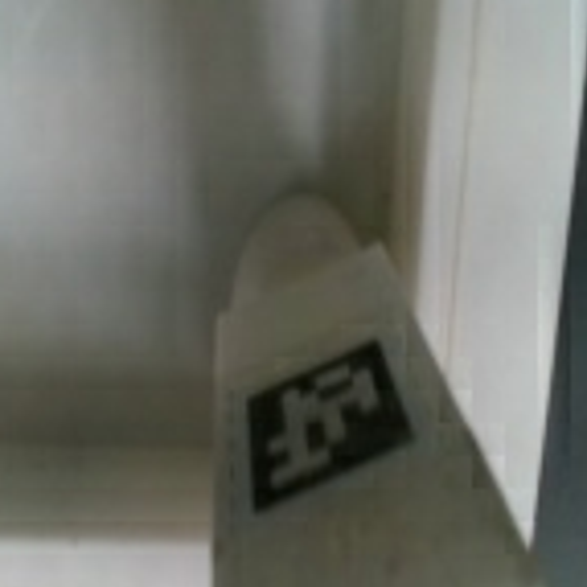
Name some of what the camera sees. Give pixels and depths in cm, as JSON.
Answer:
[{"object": "white leg", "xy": [342, 515], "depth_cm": 7.2}, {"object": "white tabletop", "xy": [63, 186], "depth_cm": 14.1}]

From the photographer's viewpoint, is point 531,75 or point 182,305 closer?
point 531,75

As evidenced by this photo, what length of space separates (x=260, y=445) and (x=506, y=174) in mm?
61

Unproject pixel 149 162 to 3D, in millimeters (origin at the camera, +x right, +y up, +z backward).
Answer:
(-31, 16, -142)

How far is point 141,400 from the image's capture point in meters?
0.151

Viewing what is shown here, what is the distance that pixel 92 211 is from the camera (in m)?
0.143

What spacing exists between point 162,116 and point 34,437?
0.052 meters

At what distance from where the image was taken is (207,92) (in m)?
0.141

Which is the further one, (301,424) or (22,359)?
(22,359)

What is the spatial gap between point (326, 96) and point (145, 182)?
4.1 cm

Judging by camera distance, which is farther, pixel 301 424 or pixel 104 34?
pixel 104 34

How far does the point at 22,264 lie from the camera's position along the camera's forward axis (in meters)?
0.143

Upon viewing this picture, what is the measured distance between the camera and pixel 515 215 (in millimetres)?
123

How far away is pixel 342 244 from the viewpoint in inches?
5.12

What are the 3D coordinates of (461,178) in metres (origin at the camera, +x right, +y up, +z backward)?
(0.031, 0.012, -0.121)

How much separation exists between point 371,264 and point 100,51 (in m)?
0.065

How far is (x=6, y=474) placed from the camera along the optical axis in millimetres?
141

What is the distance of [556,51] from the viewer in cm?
11.9
